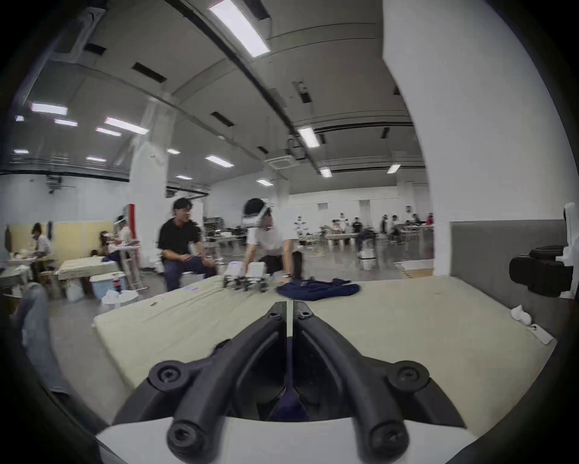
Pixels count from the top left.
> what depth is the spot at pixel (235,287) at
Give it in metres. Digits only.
1.119
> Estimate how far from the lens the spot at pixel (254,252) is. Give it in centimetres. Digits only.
148.3
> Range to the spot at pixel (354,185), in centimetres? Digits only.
805.0
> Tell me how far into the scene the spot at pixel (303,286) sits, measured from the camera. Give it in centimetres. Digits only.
97.1
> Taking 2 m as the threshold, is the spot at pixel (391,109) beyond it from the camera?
yes
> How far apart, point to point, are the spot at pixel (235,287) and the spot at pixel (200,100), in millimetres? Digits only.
6135
